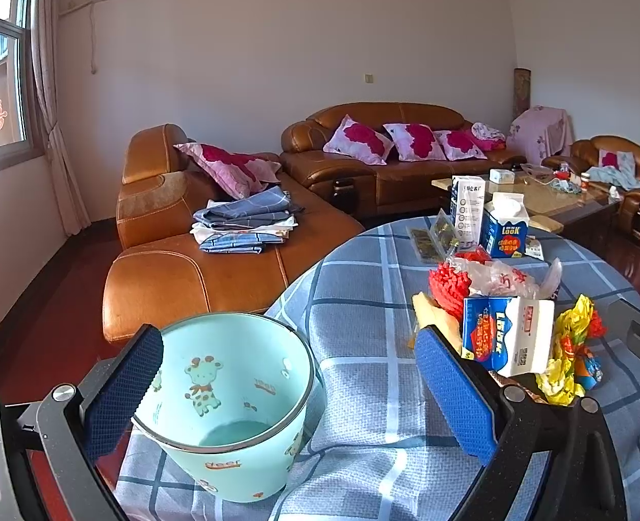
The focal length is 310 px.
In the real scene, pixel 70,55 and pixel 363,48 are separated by 272 cm, point to point.
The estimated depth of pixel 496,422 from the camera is 7 cm.
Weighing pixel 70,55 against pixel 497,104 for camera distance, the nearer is pixel 70,55.
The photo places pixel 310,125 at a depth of 243 cm.
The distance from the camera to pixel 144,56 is 189 cm.
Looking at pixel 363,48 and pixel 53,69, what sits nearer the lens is pixel 53,69.
